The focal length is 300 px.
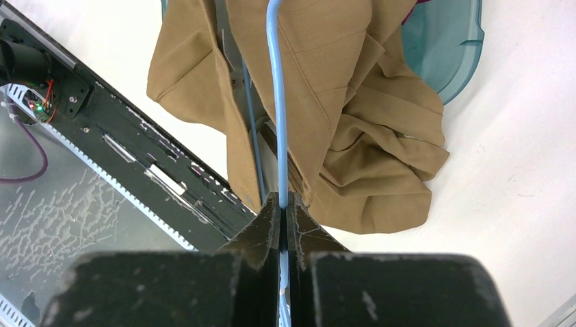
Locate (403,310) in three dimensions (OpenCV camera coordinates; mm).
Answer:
(12, 15, 31)

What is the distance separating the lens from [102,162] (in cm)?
49.6

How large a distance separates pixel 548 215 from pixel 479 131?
139 mm

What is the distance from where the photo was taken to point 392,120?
32.2 centimetres

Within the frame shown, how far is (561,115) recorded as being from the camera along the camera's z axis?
1.200ft

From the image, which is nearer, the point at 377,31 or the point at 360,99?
the point at 377,31

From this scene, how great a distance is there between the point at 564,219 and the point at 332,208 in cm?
29.3

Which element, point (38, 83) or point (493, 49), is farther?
point (38, 83)

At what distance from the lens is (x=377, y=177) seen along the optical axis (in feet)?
1.22

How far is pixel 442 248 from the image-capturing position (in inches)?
16.08

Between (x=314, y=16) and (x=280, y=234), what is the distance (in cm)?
20.2

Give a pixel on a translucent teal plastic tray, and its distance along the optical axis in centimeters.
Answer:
(442,46), 35.0 centimeters

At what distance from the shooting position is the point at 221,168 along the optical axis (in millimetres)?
459

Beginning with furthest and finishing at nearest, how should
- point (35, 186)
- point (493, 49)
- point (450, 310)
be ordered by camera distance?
1. point (35, 186)
2. point (493, 49)
3. point (450, 310)

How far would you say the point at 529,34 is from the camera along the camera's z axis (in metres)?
0.36

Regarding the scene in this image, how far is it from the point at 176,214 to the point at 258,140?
0.32m

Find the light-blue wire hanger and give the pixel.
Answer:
(278, 101)

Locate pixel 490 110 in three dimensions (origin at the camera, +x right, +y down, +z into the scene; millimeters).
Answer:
(262, -69, 380)

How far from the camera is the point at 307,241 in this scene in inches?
3.32
